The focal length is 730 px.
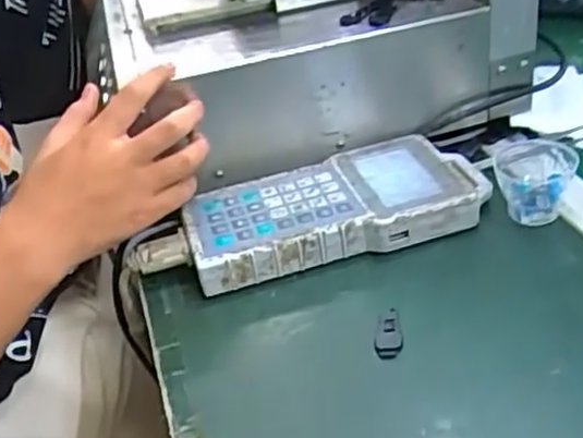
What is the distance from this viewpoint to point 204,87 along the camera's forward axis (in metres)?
0.544

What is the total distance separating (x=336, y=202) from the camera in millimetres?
522

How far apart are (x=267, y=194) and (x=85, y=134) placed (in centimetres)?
13.3

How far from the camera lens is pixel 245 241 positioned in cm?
50.0

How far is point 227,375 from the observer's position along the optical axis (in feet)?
1.430

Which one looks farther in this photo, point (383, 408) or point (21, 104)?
point (21, 104)

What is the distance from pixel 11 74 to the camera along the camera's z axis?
81.1cm

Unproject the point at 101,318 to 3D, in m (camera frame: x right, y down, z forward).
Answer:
(-0.188, 0.099, 0.738)

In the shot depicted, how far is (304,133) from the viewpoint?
585 mm

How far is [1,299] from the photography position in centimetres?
49.0

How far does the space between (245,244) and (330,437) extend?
0.157 metres

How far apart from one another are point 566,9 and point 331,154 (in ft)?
1.340

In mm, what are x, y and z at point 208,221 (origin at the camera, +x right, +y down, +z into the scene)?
(-59, 2, 525)

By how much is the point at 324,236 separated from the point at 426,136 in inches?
6.25

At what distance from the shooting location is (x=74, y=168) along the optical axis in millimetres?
485

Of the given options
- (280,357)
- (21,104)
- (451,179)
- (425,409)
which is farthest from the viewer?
(21,104)

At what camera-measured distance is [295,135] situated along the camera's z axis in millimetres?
585

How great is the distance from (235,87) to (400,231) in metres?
0.163

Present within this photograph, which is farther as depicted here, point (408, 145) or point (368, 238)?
point (408, 145)

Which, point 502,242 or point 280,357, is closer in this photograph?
point 280,357

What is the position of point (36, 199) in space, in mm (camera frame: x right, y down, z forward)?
(-161, -12, 472)

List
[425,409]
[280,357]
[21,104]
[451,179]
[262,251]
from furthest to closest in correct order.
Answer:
[21,104], [451,179], [262,251], [280,357], [425,409]
